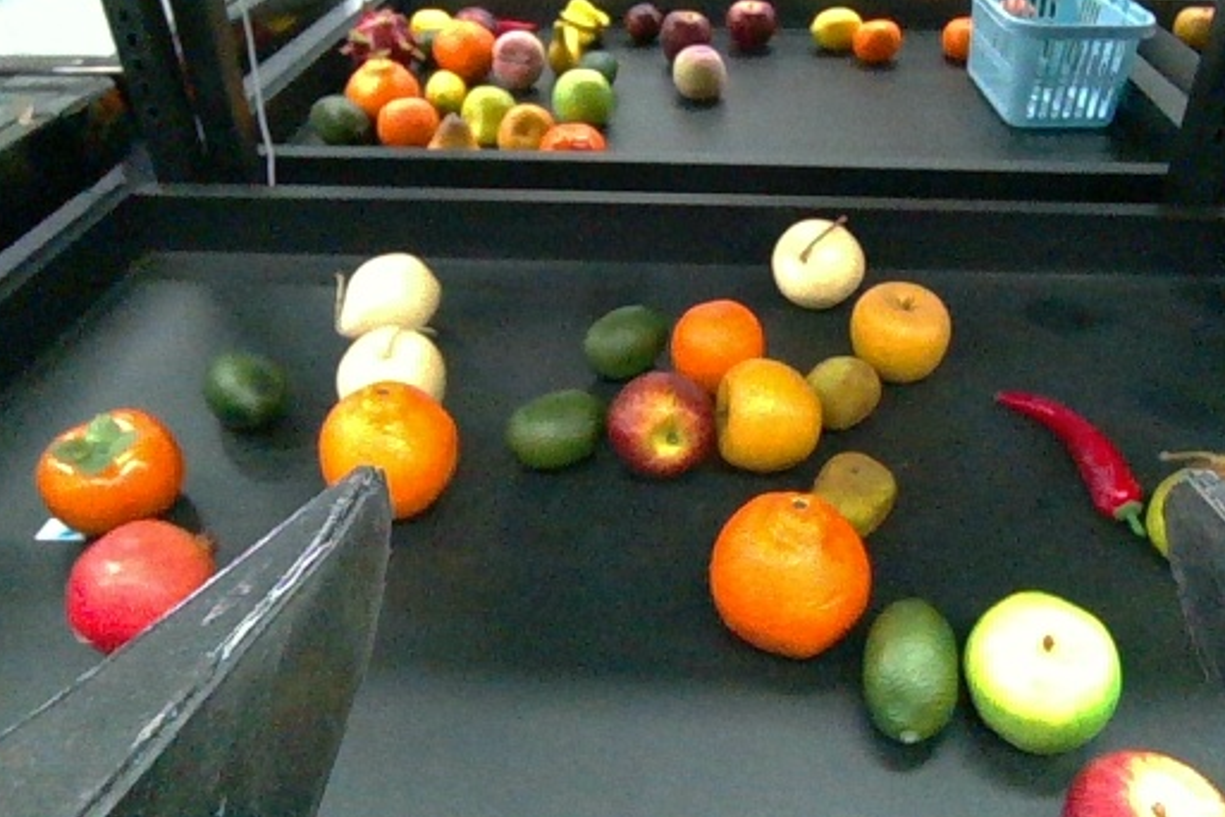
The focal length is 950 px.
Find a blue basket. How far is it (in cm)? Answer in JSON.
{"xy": [1056, 48], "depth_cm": 130.2}
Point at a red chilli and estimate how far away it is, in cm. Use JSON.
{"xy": [1073, 445], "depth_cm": 73.8}
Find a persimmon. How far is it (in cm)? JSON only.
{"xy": [108, 467], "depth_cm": 64.0}
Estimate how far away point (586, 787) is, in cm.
52.2
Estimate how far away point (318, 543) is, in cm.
8.4
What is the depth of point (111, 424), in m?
0.663
